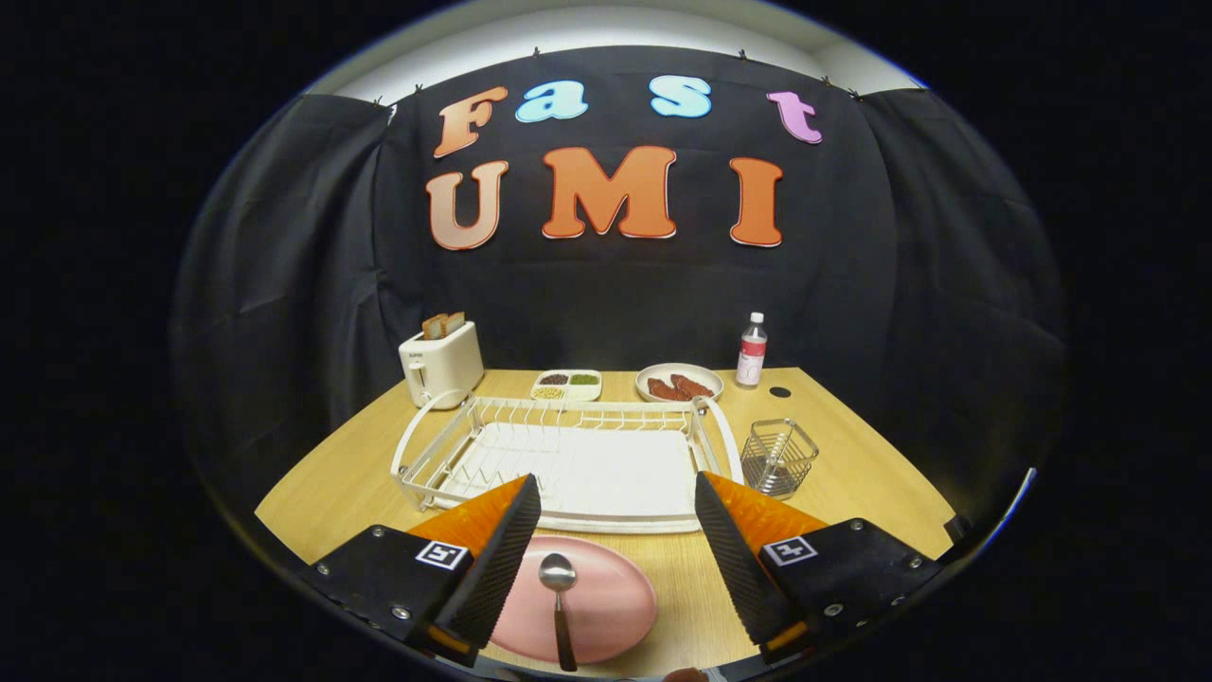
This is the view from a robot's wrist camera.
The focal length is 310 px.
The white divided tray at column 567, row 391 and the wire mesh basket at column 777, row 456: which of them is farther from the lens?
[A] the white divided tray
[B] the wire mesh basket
A
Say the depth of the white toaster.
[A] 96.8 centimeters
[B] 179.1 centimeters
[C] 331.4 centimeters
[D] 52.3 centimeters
D
